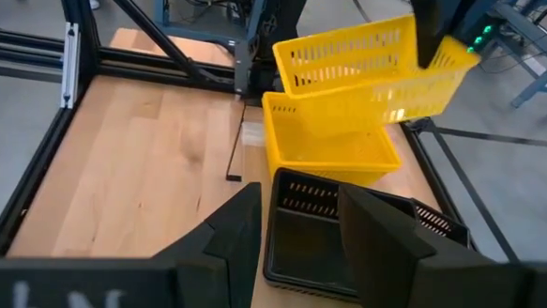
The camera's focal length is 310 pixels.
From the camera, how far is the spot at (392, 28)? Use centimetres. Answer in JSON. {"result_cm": 31.5}
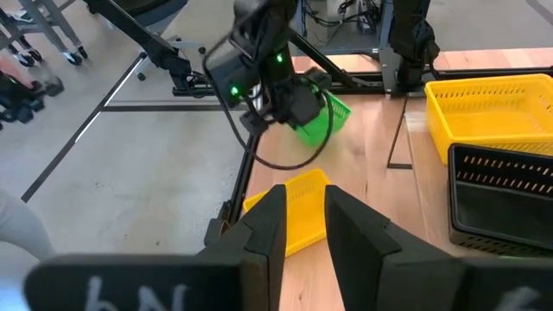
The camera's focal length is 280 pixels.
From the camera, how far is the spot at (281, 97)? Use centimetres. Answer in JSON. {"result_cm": 44.9}
